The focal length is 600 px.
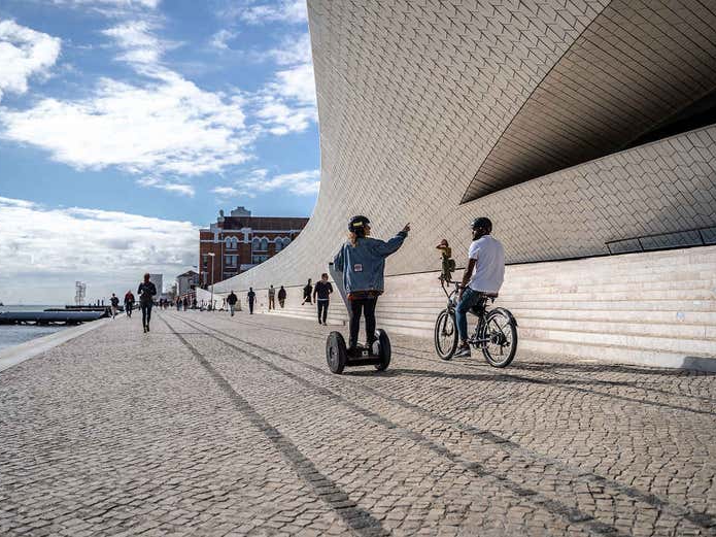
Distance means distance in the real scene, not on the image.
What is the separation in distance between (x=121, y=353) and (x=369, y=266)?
5.31 meters

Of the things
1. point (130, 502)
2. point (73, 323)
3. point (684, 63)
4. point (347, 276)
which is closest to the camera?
point (130, 502)

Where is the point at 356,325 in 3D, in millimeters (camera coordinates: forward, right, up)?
(6715, -12, -632)

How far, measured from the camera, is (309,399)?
16.5 ft

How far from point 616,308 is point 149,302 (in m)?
12.5

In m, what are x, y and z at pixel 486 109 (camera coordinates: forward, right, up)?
(17.50, 3.73, 4.60)

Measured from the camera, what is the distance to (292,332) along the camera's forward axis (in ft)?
49.7

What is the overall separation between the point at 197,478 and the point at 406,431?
139 centimetres

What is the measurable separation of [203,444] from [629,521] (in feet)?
7.49

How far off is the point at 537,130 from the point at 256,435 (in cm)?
1545

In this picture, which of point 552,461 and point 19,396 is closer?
point 552,461

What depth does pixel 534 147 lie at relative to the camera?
18.0m

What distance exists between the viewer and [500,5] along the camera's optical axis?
13932 millimetres

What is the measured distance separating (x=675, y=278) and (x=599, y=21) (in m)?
7.17

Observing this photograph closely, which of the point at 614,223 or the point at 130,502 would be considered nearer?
the point at 130,502

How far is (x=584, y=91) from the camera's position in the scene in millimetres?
15327

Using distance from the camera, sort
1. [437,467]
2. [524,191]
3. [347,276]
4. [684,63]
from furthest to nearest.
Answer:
1. [524,191]
2. [684,63]
3. [347,276]
4. [437,467]

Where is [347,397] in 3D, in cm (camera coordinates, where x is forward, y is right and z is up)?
(507, -9, -108)

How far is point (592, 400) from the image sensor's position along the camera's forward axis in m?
4.70

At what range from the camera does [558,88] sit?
15306mm

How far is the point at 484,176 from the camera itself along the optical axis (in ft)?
65.1

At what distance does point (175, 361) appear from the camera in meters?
8.39

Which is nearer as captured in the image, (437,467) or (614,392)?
(437,467)
